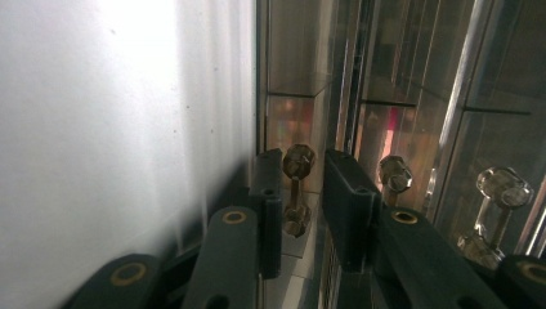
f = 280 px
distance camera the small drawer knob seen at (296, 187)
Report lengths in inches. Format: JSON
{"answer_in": 3.6}
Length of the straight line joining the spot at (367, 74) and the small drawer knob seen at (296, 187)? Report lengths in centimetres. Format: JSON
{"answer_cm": 4.3}
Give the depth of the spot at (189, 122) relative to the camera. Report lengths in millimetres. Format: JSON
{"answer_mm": 66}
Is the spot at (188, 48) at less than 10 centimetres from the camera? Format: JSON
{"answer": true}
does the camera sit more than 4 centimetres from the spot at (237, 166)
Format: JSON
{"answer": true}
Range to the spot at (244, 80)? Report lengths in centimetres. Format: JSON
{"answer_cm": 9.5}
